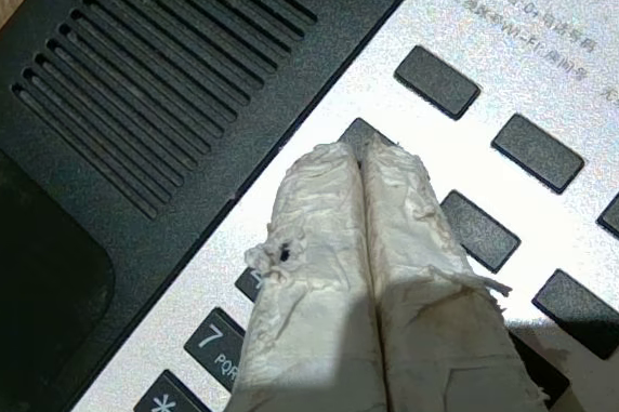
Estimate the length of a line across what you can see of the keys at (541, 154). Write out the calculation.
True size ≈ 1.5 cm
Endpoints: (503, 127), (574, 179)
Size in the image = √((574 - 503)² + (179 - 127)²) = 88 px
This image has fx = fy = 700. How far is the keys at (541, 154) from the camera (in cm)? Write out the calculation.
Depth = focal length × true size / size in the image = 700 × 1.5 / 88 = 11.9 cm
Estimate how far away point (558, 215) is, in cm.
12.1
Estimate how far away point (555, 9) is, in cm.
12.8
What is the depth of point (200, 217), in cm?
13.7
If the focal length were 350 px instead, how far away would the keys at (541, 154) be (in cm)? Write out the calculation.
Depth = focal length × true size / size in the image = 350 × 1.5 / 88 = 6.0 cm
